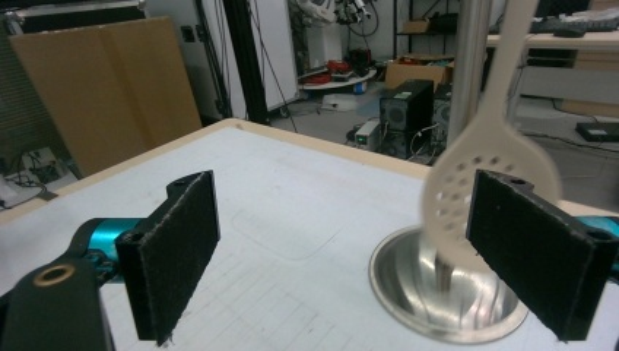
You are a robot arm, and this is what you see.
Where along the depth axis is pixel column 86, row 21, counting from the camera? Measure in m. Answer in JSON. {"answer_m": 1.74}
Where along the depth axis is pixel column 603, row 180, counting from the camera? Measure in m. Answer in JSON. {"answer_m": 1.42}
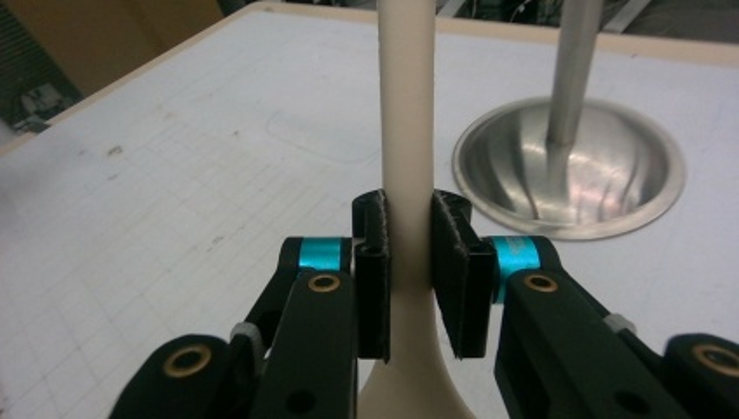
Where along the depth axis is pixel column 138, row 100, counting from the camera? Measure in m. Answer in JSON. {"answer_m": 0.51}
Where along the depth axis is pixel column 30, row 229, counting from the camera? Measure in m. Answer in JSON. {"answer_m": 0.36}
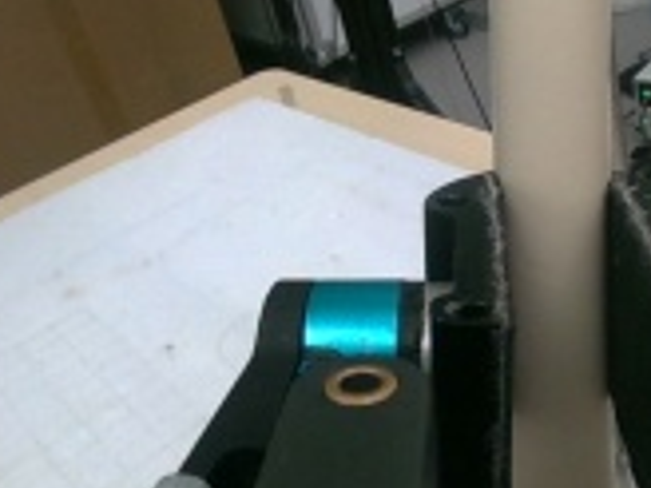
Where along the depth axis is pixel column 394, row 204, counting from the camera? Measure in m. Answer in JSON. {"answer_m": 0.63}
Where along the depth axis is pixel column 351, row 414, counting from the camera? Measure in m. Answer in JSON. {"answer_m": 0.07}
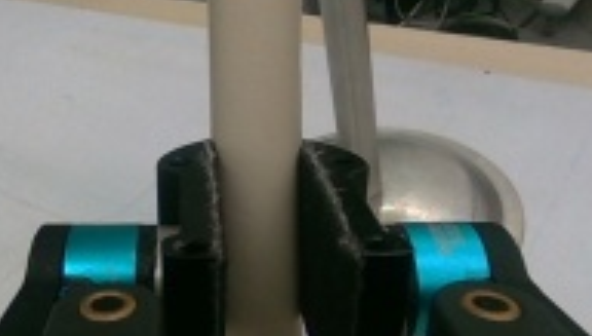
Where along the depth axis is pixel column 402, row 303, counting from the camera? Measure in m. Answer in JSON. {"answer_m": 0.08}
Where along the depth axis is pixel column 519, row 331, counting from the camera? Measure in m. Answer in JSON. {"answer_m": 0.07}
